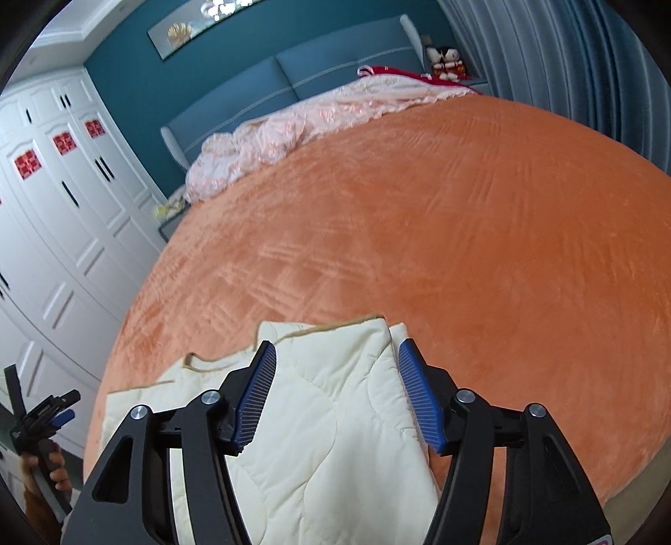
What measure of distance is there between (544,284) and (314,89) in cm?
171.6

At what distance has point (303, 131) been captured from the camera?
3.809 ft

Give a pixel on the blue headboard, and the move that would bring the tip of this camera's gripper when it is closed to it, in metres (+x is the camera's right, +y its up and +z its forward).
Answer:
[294, 80], offset (-0.281, 1.360, 1.190)

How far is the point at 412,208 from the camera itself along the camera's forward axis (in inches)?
18.38

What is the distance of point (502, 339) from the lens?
9.39 inches

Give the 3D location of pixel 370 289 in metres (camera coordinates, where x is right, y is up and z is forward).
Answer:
(0.047, -0.011, 0.372)

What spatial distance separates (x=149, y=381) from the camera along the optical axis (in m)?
0.442

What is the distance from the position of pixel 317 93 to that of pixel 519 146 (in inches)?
54.16

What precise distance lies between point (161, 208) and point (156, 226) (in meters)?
0.146

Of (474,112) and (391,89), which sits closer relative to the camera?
(474,112)

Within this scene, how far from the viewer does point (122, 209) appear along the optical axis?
1.375m

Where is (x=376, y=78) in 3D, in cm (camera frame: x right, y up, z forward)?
(21.8, 112.2, 110.6)

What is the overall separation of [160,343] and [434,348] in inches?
23.80

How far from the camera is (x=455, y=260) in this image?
0.342 m

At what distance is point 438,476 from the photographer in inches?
6.92

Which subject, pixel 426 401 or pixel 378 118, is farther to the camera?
pixel 378 118

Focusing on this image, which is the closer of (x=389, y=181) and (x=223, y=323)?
(x=223, y=323)

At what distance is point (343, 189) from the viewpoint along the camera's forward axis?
63.5cm

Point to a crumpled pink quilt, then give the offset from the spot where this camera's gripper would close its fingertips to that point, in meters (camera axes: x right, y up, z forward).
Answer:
[294,122], offset (-0.224, 0.870, 1.038)
